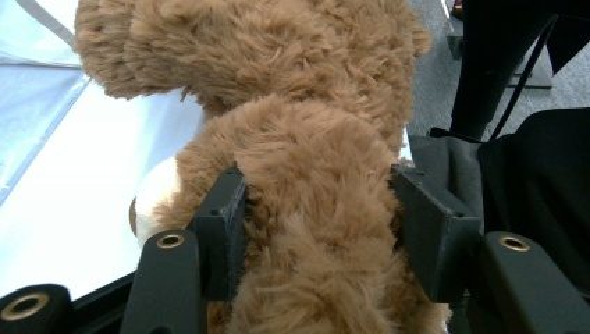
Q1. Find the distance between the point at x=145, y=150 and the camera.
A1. around 24.3 cm

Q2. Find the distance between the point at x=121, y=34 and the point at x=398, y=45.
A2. around 14.0 cm

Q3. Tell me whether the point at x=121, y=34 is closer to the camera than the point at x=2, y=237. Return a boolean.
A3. true

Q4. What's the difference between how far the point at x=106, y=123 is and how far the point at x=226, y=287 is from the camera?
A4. around 18.5 cm

